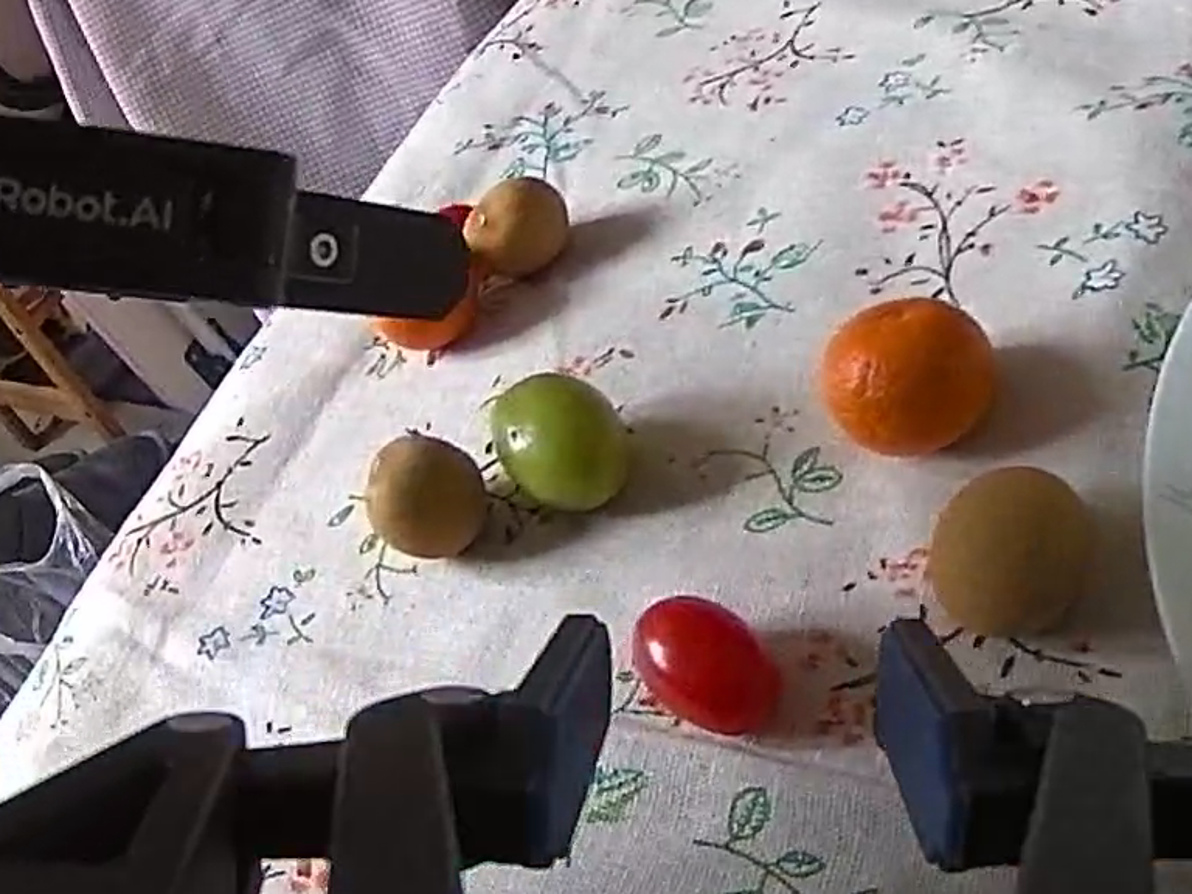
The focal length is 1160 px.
What is the real-world size of the red cherry tomato @ x=702, y=663 at its longest?
Answer:
The estimate for the length of the red cherry tomato @ x=702, y=663 is 2.9 cm.
Can you estimate how wide the red cherry tomato @ x=702, y=663 actually is?
Answer:
The red cherry tomato @ x=702, y=663 measures 2.0 cm across.
distance camera the red cherry tomato @ x=702, y=663
Answer:
Along the camera's viewing axis, the red cherry tomato @ x=702, y=663 is 19.3 cm out.
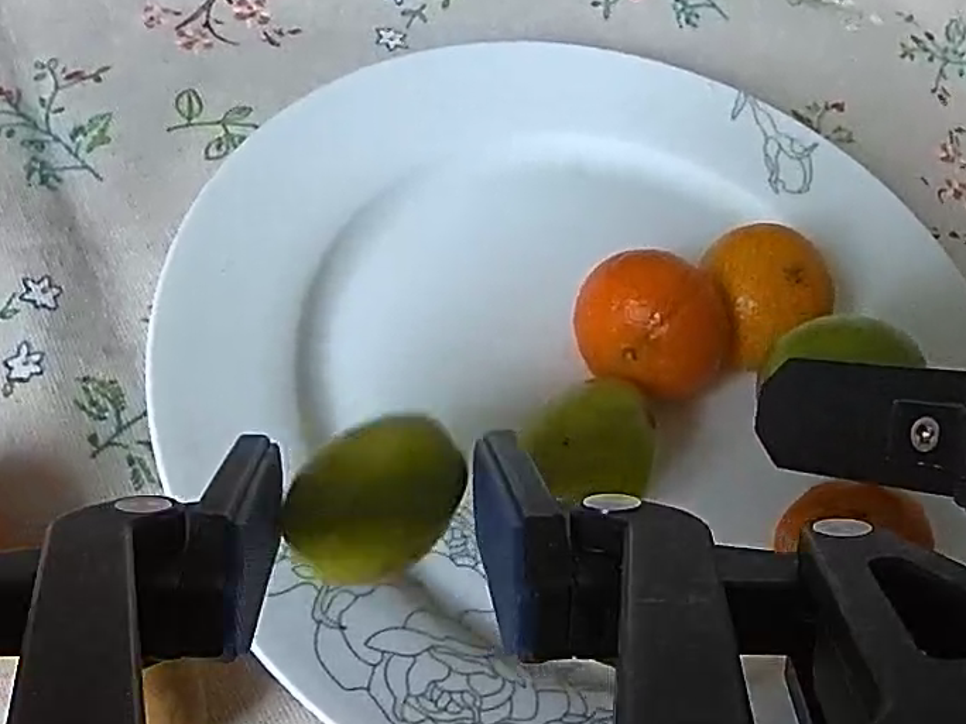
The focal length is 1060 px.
Can you estimate how wide the green fruit @ x=369, y=508 actually is?
Answer:
The green fruit @ x=369, y=508 measures 2.6 cm across.
distance camera the green fruit @ x=369, y=508
Answer:
Along the camera's viewing axis, the green fruit @ x=369, y=508 is 13.8 cm out.
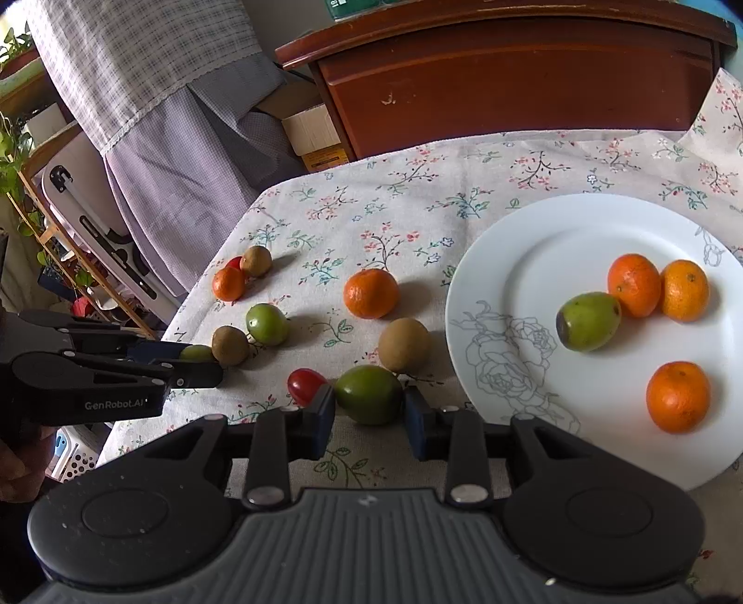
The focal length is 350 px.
Can you estimate how wide the brown fruit @ x=403, y=340 actually is?
Answer:
The brown fruit @ x=403, y=340 measures 2.7 cm across.
distance camera the white plate
Answer:
Along the camera's viewing axis, the white plate is 19.4 cm out.
